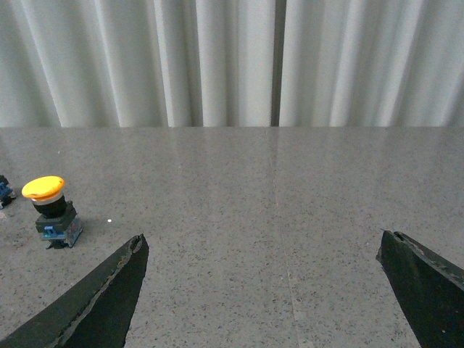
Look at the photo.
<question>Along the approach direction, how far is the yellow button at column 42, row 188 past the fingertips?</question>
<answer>approx. 16.7 cm</answer>
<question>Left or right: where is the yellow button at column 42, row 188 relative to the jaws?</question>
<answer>left</answer>
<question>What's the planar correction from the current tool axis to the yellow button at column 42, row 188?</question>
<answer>19.9 cm to the left, 8.4 cm down</answer>
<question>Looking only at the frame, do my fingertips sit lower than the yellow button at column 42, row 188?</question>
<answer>yes</answer>
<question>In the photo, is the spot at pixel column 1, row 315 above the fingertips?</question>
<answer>no</answer>
